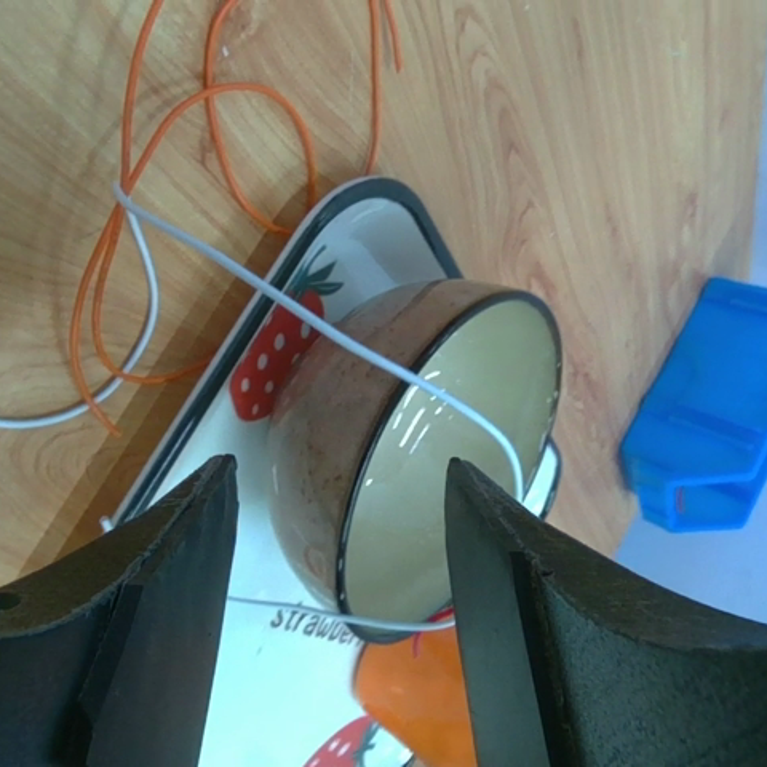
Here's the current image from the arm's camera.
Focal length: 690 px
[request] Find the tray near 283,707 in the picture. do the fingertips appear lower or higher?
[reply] In the picture, the fingertips appear higher than the tray near 283,707.
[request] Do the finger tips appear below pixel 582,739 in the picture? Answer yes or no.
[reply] No.
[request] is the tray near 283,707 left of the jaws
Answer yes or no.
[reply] yes
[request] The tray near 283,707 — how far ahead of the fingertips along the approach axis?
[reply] Still 1.4 centimeters.
